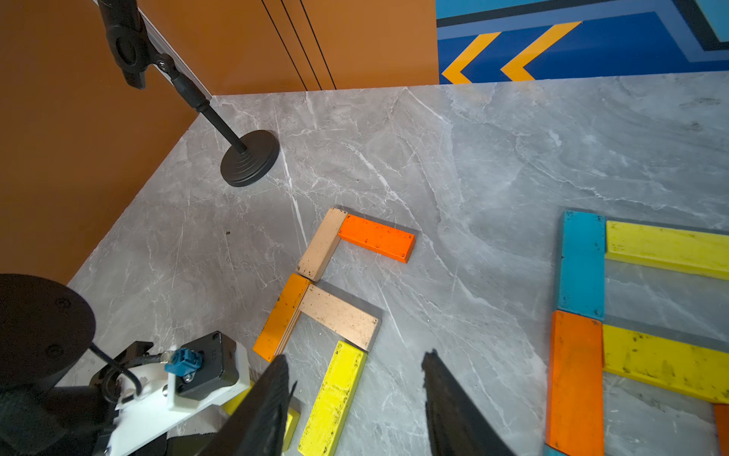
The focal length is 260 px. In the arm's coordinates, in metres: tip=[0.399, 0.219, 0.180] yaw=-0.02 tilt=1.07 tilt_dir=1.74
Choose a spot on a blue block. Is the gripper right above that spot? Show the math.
Blue block: pixel (581, 288)
Where the gripper would land: (417, 387)
Gap right in the picture ≈ 0.143 m
Gap up in the picture ≈ 0.063 m
Picture right, in the arm's axes = (cos(yaw), sin(yaw)) = (cos(-0.02), sin(-0.02)) = (1.000, -0.020)
Picture up, in the arm's axes = (-sin(yaw), cos(yaw)) = (0.020, 1.000)
Move = gap right × picture right + gap up × picture up = 0.143 × (1.000, -0.020) + 0.063 × (0.020, 1.000) = (0.144, 0.060) m
Goal = tip + move = (0.399, 0.219) + (0.144, 0.060) = (0.543, 0.279) m
Length of the move = √(0.144² + 0.060²) = 0.156 m
Lined up (within 0.02 m)? 0.156 ≥ 0.02, so no
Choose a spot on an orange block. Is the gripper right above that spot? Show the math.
Orange block: pixel (575, 434)
Where the gripper would land: (417, 387)
Gap right in the picture ≈ 0.105 m
Gap up in the picture ≈ -0.027 m
Picture right, in the arm's axes = (cos(yaw), sin(yaw)) = (cos(-0.02), sin(-0.02)) = (1.000, -0.020)
Picture up, in the arm's axes = (-sin(yaw), cos(yaw)) = (0.020, 1.000)
Move = gap right × picture right + gap up × picture up = 0.105 × (1.000, -0.020) + (-0.027) × (0.020, 1.000) = (0.104, -0.029) m
Goal = tip + move = (0.399, 0.219) + (0.104, -0.029) = (0.503, 0.190) m
Length of the move = √(0.104² + (-0.029)²) = 0.108 m
Lined up (within 0.02 m)? 0.108 ≥ 0.02, so no
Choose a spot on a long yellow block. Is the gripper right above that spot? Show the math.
Long yellow block: pixel (649, 366)
Where the gripper would land: (417, 387)
Gap right in the picture ≈ 0.162 m
Gap up in the picture ≈ 0.010 m
Picture right, in the arm's axes = (cos(yaw), sin(yaw)) = (cos(-0.02), sin(-0.02)) = (1.000, -0.020)
Picture up, in the arm's axes = (-sin(yaw), cos(yaw)) = (0.020, 1.000)
Move = gap right × picture right + gap up × picture up = 0.162 × (1.000, -0.020) + 0.010 × (0.020, 1.000) = (0.162, 0.007) m
Goal = tip + move = (0.399, 0.219) + (0.162, 0.007) = (0.561, 0.226) m
Length of the move = √(0.162² + 0.007²) = 0.162 m
Lined up (within 0.02 m)? 0.162 ≥ 0.02, so no
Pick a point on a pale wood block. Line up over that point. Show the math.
Pale wood block: pixel (322, 246)
Where the gripper would land: (417, 387)
Gap right in the picture ≈ -0.095 m
Gap up in the picture ≈ 0.137 m
Picture right, in the arm's axes = (cos(yaw), sin(yaw)) = (cos(-0.02), sin(-0.02)) = (1.000, -0.020)
Picture up, in the arm's axes = (-sin(yaw), cos(yaw)) = (0.020, 1.000)
Move = gap right × picture right + gap up × picture up = -0.095 × (1.000, -0.020) + 0.137 × (0.020, 1.000) = (-0.092, 0.139) m
Goal = tip + move = (0.399, 0.219) + (-0.092, 0.139) = (0.307, 0.358) m
Length of the move = √((-0.092)² + 0.139²) = 0.167 m
Lined up already (within 0.02 m)? 0.167 ≥ 0.02, so no
